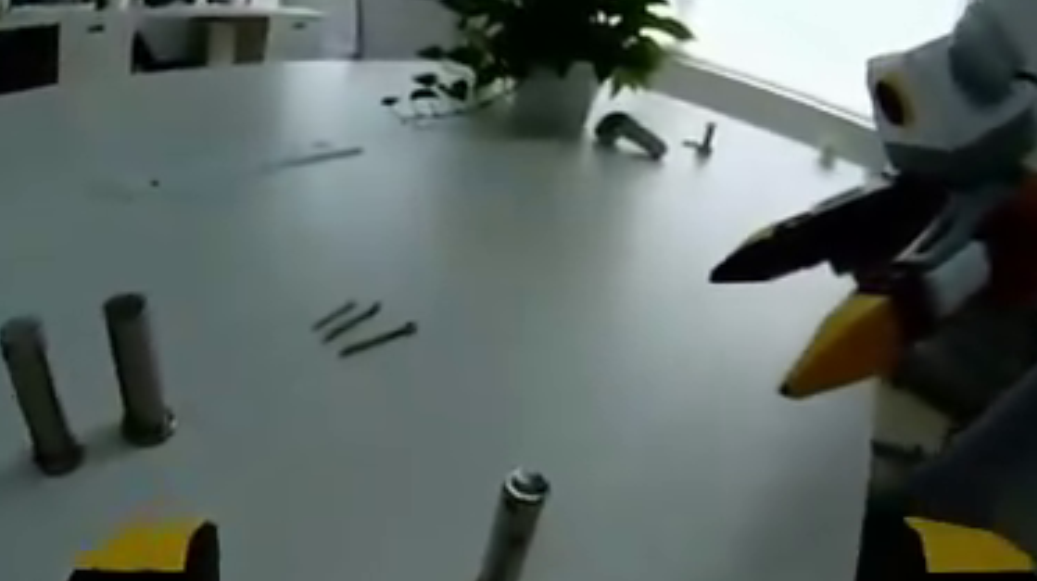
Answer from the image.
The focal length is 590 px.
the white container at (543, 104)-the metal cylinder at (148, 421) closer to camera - The metal cylinder.
